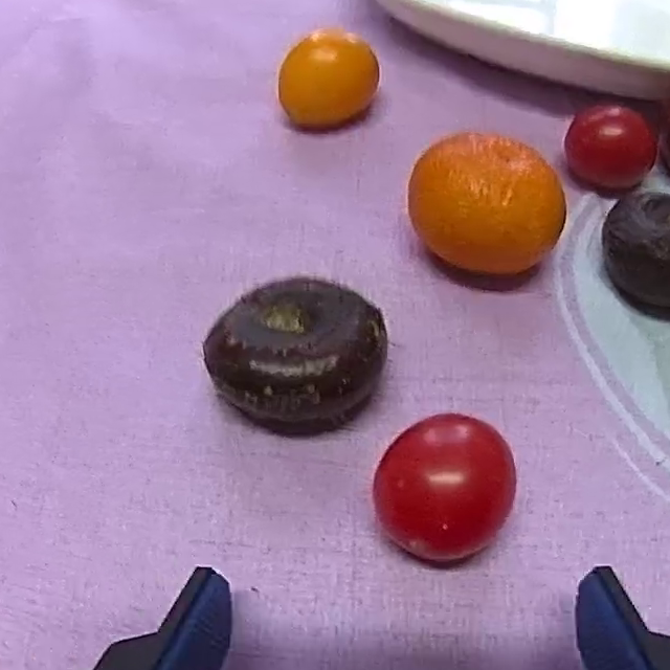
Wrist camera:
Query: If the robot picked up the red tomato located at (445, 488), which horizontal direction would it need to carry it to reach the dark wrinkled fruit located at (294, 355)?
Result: left
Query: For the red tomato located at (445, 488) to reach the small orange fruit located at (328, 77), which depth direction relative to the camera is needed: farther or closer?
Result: farther
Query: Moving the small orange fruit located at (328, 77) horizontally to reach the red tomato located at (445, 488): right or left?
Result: right
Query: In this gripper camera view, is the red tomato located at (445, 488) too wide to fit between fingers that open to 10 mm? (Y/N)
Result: Y
